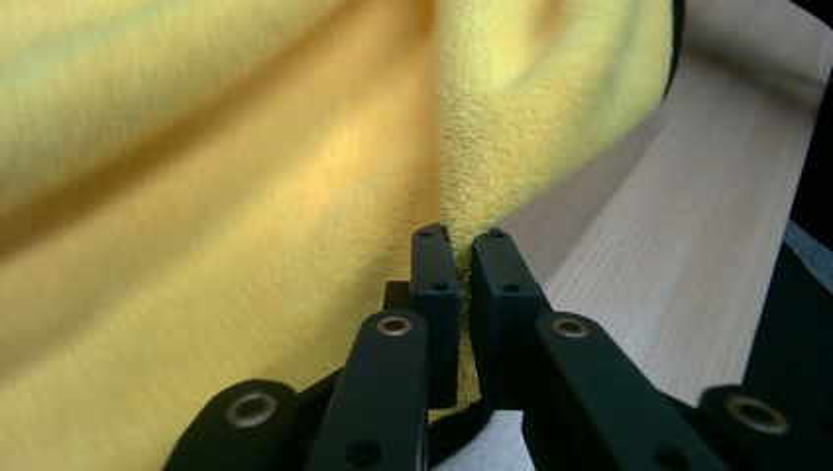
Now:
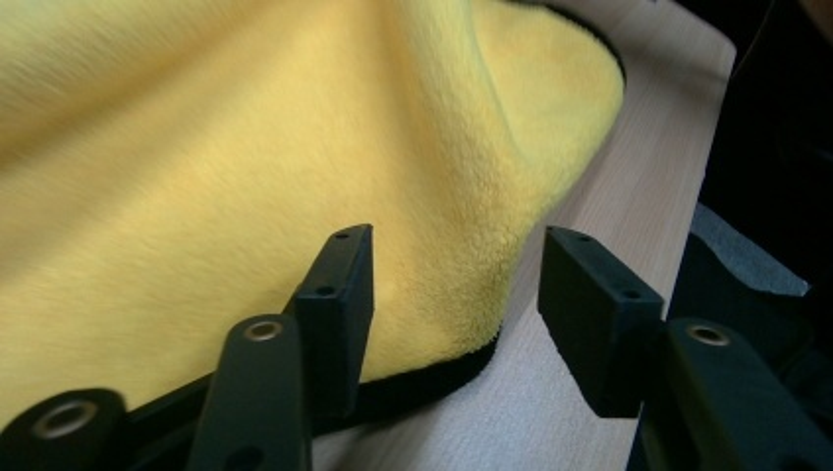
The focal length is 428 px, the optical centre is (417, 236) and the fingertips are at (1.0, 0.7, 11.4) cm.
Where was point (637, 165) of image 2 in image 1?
[723, 166]
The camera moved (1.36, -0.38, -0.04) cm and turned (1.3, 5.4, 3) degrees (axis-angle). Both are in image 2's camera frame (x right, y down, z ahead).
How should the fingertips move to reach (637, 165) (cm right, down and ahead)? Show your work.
Match in image 1: (723, 166)
Lens distortion: small
Without the rotation = (723, 166) rotated by (-1.3, -5.4, -3) degrees = (661, 166)
Shift in x = 661 − 637 = 24 px
Pixels from centre = 661 − 417 = 244 px
Depth = (focal length × move right − pixels from centre × move ahead) / shift = (428 × 1.36 − 244 × (-0.04)) / 24 = (582.08 − (-9.76)) / 24 = 591.84 / 24 = 24.7 cm
Right of the camera = (x − centre x) × depth / focal length = (637 − 417) × 24.7 / 428 = 12.7 cm
Down from the camera = (y − centre y) × depth / focal length = (165 − 236) × 24.7 / 428 = -4.1 cm
From the fingertips = (right, down, depth) − fingertips = (12.7, -4.1, 24.7) − (1.0, 0.7, 11.4) = (11.7, -4.8, 13.3) cm
Between the fingers? no
